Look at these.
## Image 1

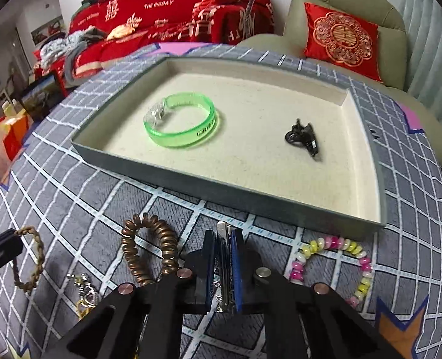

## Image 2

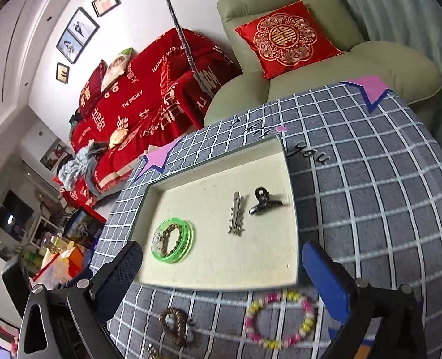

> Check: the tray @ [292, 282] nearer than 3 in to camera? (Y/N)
N
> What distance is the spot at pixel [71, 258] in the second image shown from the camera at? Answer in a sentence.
From where the picture was taken, the spot at pixel [71, 258] in the second image shown is about 21.5 in away.
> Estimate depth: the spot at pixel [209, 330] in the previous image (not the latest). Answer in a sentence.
Seen from the camera, the spot at pixel [209, 330] in the previous image (not the latest) lies at a depth of 3.7 in.
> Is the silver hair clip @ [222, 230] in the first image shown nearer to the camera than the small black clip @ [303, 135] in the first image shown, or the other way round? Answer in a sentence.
Comparing how far the small black clip @ [303, 135] in the first image shown and the silver hair clip @ [222, 230] in the first image shown are from the camera, the nearer is the silver hair clip.
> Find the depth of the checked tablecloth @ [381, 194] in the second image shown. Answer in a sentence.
Relative to the camera, the checked tablecloth @ [381, 194] in the second image shown sits at a depth of 6.5 in.
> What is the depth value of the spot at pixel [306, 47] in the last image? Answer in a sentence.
Looking through the camera, the spot at pixel [306, 47] in the last image is about 25.5 in away.
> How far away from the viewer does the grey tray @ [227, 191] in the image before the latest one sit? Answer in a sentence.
The camera is separated from the grey tray @ [227, 191] in the image before the latest one by 4.8 in.
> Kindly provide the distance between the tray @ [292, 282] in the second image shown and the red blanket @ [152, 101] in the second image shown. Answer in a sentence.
From the tray @ [292, 282] in the second image shown to the red blanket @ [152, 101] in the second image shown it is 66.6 in.
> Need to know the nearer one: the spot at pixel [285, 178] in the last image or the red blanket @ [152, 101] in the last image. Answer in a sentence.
Comparing the spot at pixel [285, 178] in the last image with the red blanket @ [152, 101] in the last image, the nearer to the camera is the spot at pixel [285, 178] in the last image.
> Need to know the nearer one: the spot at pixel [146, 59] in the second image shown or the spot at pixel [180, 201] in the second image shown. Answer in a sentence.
Between the spot at pixel [146, 59] in the second image shown and the spot at pixel [180, 201] in the second image shown, the one that comes first in depth is the spot at pixel [180, 201] in the second image shown.
